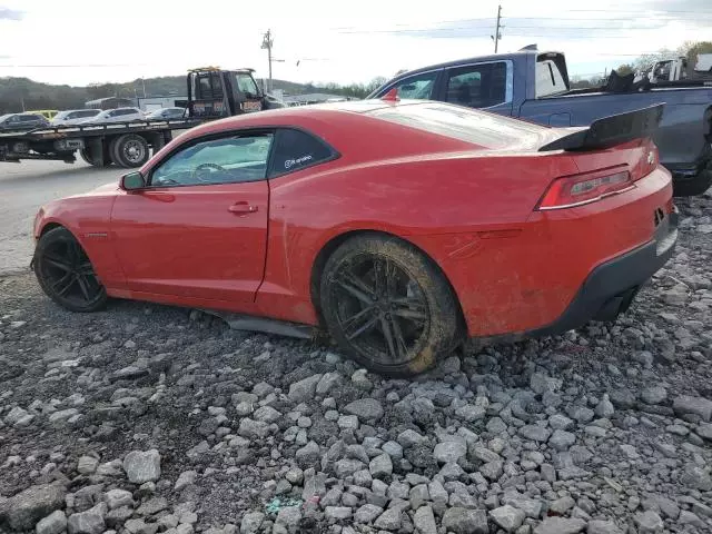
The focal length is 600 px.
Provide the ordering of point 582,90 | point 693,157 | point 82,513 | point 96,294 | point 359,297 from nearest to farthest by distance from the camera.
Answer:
1. point 82,513
2. point 359,297
3. point 96,294
4. point 693,157
5. point 582,90

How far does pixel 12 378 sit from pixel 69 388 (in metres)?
0.43

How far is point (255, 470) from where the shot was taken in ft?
8.29

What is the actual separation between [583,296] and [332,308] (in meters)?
1.26

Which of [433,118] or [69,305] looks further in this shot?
[69,305]

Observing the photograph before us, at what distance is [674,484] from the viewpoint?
87.9 inches

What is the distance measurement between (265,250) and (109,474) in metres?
1.36

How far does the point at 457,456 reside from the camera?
8.10 feet

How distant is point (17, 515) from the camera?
2262 millimetres

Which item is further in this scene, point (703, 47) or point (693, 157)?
point (703, 47)

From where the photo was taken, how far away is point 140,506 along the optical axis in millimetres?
2348

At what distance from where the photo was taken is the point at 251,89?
17.8 m

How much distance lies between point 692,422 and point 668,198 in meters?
1.12

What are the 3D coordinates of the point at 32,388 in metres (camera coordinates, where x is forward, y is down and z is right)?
(3.33, 0.68, -1.79)

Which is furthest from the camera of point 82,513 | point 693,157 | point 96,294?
point 693,157

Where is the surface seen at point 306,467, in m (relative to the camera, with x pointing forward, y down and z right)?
(2.52, 0.84, -0.21)

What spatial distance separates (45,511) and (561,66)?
7176 millimetres

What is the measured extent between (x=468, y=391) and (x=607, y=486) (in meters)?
0.86

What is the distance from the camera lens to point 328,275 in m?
3.12

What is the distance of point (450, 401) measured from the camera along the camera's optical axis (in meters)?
2.90

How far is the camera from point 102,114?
3291cm

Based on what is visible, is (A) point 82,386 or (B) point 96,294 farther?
(B) point 96,294

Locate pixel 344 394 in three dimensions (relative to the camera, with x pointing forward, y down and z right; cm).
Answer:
(304, 64, -6)
